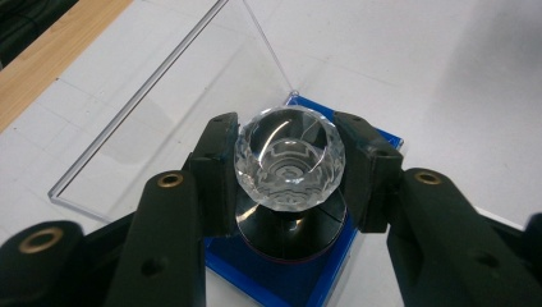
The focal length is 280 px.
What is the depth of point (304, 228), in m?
0.109
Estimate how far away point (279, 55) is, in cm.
24.7
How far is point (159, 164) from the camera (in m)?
0.216
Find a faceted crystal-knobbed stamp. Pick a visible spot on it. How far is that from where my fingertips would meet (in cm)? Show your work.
Where the fingertips would meet: pixel (283, 141), depth ~ 10.8 cm
Faceted crystal-knobbed stamp: pixel (290, 161), depth ~ 9.2 cm
Ahead = object depth - fingertip depth = 9.2 - 10.8 = -1.6 cm
Right of the fingertips ~ 0.2 cm
Down from the fingertips ~ 0.7 cm
Total distance = sqrt(ahead**2 + right**2 + down**2) = sqrt((-1.6)**2 + 0.2**2 + 0.7**2) = 1.8 cm
